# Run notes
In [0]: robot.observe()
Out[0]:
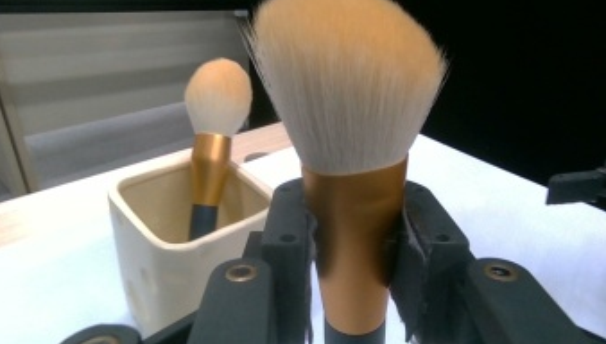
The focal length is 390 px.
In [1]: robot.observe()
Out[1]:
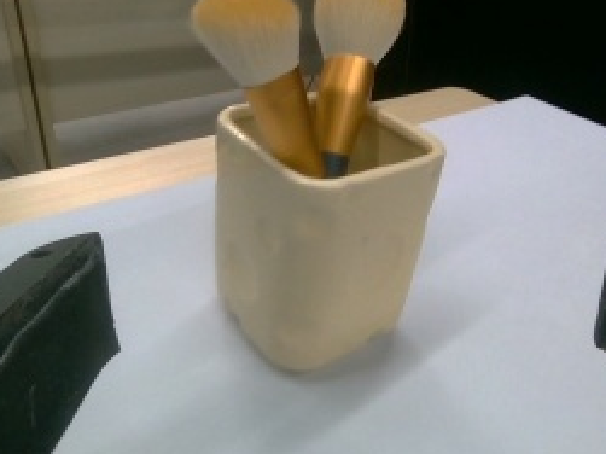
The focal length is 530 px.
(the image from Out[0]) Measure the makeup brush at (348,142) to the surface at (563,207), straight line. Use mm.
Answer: ~523mm
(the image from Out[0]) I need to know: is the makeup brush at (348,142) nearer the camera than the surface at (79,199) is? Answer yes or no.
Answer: yes
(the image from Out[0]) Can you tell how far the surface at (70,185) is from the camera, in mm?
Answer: ~436mm
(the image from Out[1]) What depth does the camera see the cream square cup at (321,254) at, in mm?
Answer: ~207mm
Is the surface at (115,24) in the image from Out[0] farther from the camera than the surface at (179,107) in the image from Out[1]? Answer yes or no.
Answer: no
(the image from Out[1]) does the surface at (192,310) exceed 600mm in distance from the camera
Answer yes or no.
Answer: no
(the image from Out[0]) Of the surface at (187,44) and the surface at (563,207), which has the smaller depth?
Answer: the surface at (563,207)
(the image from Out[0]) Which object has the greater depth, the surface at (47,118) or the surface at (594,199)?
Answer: the surface at (47,118)
